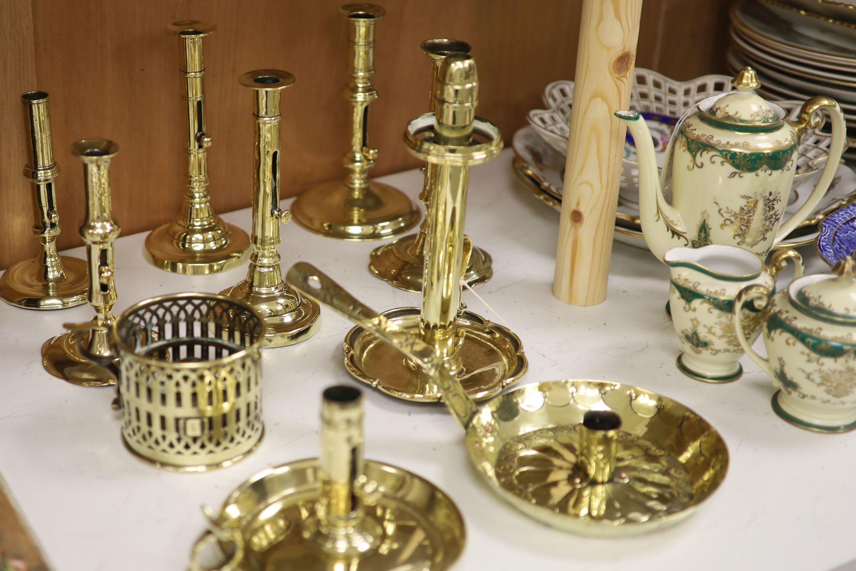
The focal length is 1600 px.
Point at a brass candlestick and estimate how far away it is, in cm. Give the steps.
Location: (445, 260)
Endpoints: (432, 399), (461, 53)
Size in the image = sqrt((461 - 432)^2 + (399 - 53)^2) = 347 px
Physical size: about 27.6 cm
Depth = focal length * physical size / size in the image = 1600 * 27.6 / 347 = 127.3 cm
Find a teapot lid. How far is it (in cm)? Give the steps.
Location: (744, 104)
Endpoints: (718, 97), (784, 116)
Size in the image = sqrt((784 - 718)^2 + (116 - 97)^2) = 69 px
Physical size: about 5.6 cm
Depth = focal length * physical size / size in the image = 1600 * 5.6 / 69 = 129.9 cm
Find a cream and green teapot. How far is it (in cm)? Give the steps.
Location: (729, 171)
Endpoints: (641, 217), (841, 113)
Size in the image = sqrt((841 - 641)^2 + (217 - 113)^2) = 225 px
Physical size: about 18.7 cm
Depth = focal length * physical size / size in the image = 1600 * 18.7 / 225 = 133.0 cm
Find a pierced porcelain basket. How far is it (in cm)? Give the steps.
Location: (663, 122)
Endpoints: (532, 111), (829, 137)
Size in the image = sqrt((829 - 532)^2 + (137 - 111)^2) = 298 px
Physical size: about 29.7 cm
Depth = focal length * physical size / size in the image = 1600 * 29.7 / 298 = 159.5 cm
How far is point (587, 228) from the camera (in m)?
1.385
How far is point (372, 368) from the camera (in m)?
1.304
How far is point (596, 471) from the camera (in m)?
1.176
